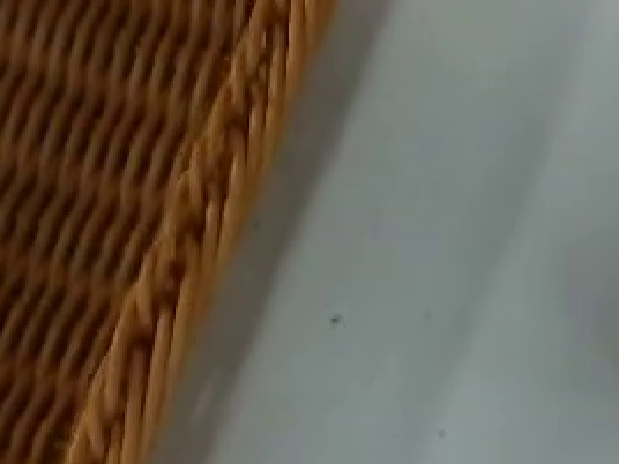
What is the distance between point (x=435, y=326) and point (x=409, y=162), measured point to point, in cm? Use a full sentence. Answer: The estimated distance from point (x=409, y=162) to point (x=435, y=326) is 4.2 centimetres.
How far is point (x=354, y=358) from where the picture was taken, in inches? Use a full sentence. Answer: From the viewpoint of this photo, point (x=354, y=358) is 13.4 inches away.
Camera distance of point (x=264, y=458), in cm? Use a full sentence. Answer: The estimated depth of point (x=264, y=458) from the camera is 33.9 centimetres.
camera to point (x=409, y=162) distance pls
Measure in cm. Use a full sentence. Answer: From the viewpoint of this photo, point (x=409, y=162) is 34.9 centimetres away.
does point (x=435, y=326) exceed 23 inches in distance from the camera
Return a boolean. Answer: false
